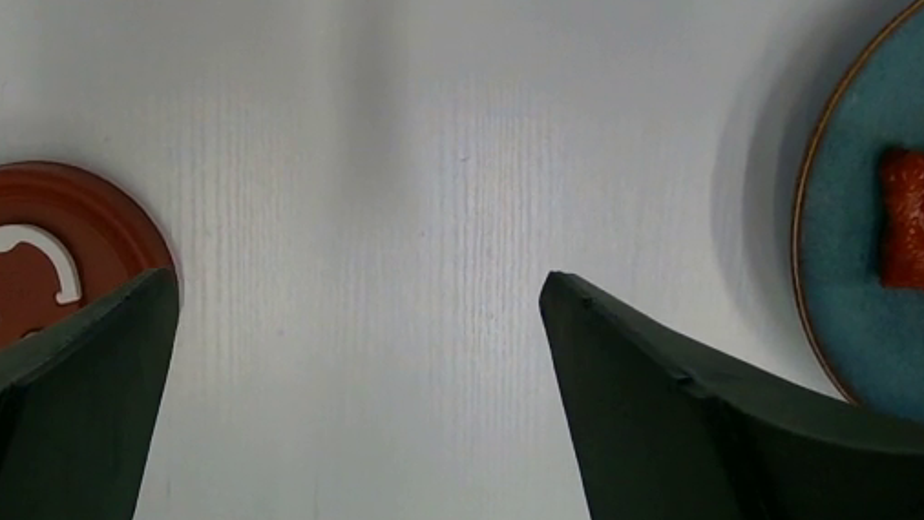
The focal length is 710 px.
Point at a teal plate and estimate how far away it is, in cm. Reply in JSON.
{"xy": [884, 342], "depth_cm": 29.6}
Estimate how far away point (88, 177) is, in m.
0.293
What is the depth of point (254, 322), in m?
0.309
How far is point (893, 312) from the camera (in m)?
0.297
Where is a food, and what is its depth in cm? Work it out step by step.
Pixel: (915, 194)
Edges: (916, 152), (916, 289)
Span in pixels = 289 − 152 = 137 px
True span ≈ 5.4 cm
Distance from the camera = focal length × true span ÷ span in pixels = 710 × 5.4 ÷ 137 = 28.0 cm
